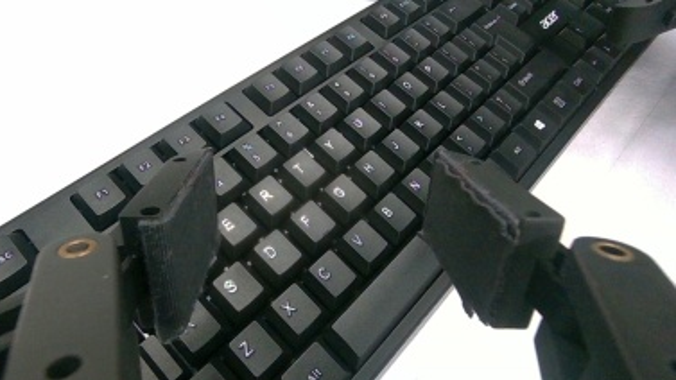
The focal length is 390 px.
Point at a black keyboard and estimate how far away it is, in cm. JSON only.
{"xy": [479, 77], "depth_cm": 20.1}
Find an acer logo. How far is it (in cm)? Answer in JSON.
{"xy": [553, 17], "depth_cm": 24.2}
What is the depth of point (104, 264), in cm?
7.1
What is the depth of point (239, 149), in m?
0.159
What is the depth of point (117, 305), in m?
0.062
